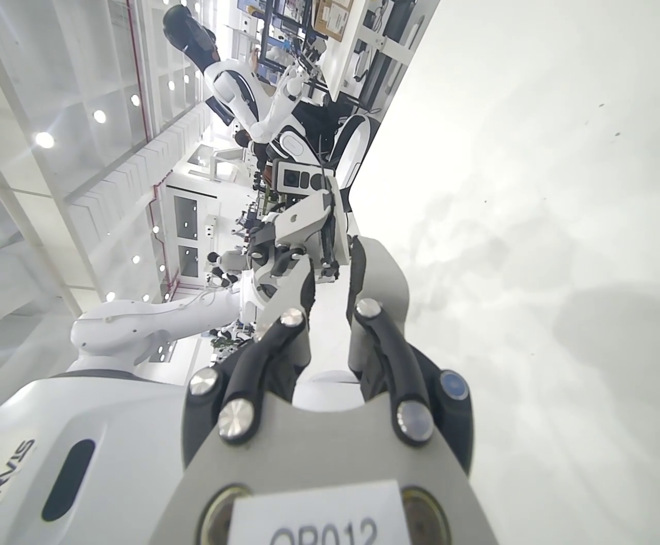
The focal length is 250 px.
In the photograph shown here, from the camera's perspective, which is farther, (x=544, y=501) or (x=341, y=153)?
(x=341, y=153)

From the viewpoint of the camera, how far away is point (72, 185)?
398.0cm

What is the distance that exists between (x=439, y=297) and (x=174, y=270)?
7.146 metres

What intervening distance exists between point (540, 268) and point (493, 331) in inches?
2.50

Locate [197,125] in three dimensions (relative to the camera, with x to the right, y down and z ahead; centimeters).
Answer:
(-333.4, -335.3, 570.1)

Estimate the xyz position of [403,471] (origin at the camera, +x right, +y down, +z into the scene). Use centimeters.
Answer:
(1.5, 4.6, 5.0)

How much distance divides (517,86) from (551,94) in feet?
0.130

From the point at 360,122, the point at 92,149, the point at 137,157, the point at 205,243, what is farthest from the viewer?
the point at 205,243

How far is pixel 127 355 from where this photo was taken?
438mm

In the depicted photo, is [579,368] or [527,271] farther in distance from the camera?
[527,271]

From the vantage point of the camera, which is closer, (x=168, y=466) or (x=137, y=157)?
(x=168, y=466)

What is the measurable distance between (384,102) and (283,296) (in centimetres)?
226.1

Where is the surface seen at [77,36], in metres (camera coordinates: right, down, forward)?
(-3.907, -3.430, 3.439)

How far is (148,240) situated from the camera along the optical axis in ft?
17.916

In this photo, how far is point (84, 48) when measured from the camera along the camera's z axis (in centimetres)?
357.1

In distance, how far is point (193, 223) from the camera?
18.815 feet

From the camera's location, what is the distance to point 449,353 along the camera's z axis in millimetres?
238

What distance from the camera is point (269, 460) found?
52 millimetres

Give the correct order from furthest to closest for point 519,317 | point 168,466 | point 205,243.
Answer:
point 205,243 → point 168,466 → point 519,317

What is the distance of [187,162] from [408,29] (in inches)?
225.97

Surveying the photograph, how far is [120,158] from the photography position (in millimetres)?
4645

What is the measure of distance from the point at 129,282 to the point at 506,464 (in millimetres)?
7025

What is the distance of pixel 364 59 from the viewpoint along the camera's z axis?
6.950 ft
